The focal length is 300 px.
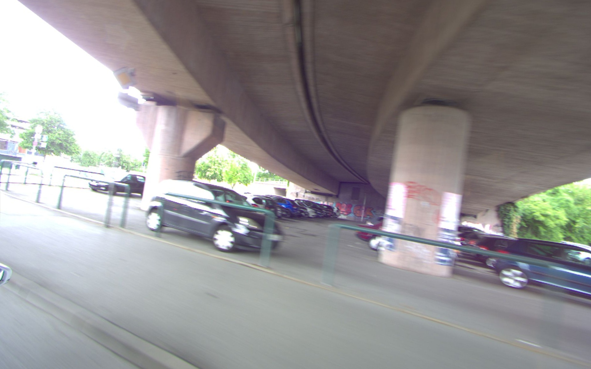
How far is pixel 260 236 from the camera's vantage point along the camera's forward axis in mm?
6540

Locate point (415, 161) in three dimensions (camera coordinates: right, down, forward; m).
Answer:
(3.43, -0.87, 8.80)

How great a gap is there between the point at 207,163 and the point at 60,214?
58288mm

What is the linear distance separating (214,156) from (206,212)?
61.3m

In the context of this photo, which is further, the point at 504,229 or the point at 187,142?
the point at 504,229

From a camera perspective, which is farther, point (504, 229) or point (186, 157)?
point (504, 229)

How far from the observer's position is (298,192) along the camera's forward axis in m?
49.1

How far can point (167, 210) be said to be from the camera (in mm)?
7682

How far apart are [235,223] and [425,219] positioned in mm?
5316

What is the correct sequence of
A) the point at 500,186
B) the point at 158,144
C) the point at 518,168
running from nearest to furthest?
the point at 158,144
the point at 518,168
the point at 500,186

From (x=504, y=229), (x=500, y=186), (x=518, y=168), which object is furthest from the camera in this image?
(x=504, y=229)

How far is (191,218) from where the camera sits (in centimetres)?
721

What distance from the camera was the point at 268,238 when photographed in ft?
21.8

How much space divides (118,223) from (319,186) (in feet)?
105

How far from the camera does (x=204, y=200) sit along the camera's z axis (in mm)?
6477

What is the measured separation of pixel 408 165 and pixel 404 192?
765mm

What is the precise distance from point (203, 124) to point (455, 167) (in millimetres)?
9883

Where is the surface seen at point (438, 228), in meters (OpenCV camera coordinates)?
(3.96, 0.96, 8.51)

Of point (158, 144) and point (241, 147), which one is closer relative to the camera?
point (158, 144)

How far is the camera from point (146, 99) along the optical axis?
13.6 metres

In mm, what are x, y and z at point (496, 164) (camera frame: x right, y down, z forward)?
(9512, -1316, 14462)

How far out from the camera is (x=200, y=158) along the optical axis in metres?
14.5

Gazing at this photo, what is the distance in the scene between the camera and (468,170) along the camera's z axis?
16.7 metres
